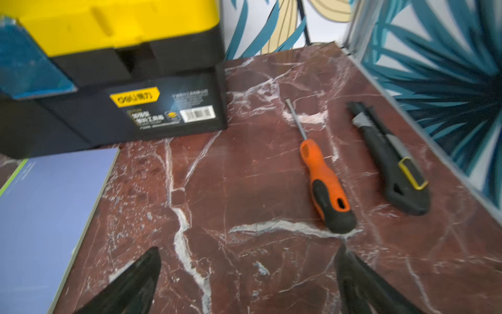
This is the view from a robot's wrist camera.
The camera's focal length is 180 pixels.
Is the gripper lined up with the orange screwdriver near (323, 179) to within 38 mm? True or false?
False
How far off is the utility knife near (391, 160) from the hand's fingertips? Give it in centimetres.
Approx. 18.6 cm
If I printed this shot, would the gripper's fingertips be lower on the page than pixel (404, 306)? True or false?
False
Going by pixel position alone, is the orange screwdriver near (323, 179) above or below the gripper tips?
Above
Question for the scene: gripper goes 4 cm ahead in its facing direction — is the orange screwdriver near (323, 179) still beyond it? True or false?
True
